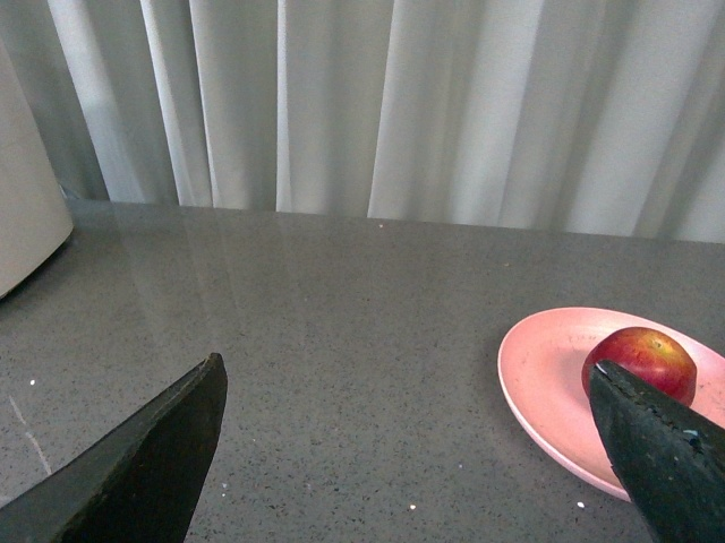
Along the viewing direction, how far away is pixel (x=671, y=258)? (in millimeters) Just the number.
644

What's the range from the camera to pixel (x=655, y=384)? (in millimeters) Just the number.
352

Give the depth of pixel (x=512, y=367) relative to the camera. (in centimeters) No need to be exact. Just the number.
44

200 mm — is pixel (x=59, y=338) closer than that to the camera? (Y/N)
N

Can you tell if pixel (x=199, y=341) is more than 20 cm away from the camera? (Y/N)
Y

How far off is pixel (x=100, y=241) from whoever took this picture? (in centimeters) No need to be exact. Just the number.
69

